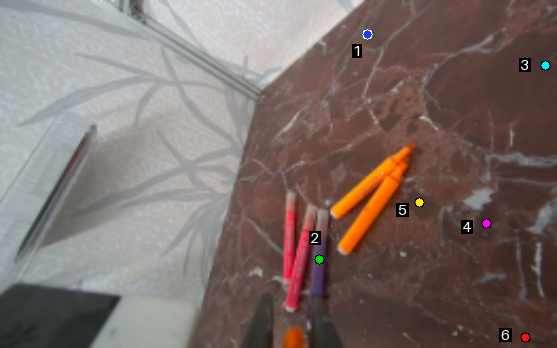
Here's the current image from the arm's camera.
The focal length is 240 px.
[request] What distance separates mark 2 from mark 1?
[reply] 34.4 centimeters
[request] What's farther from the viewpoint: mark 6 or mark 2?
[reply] mark 2
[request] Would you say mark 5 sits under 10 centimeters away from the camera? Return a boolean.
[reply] false
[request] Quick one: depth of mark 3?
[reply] 17.9 centimeters
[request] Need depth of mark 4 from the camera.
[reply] 18.0 centimeters
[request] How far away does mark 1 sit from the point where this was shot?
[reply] 38.5 centimeters
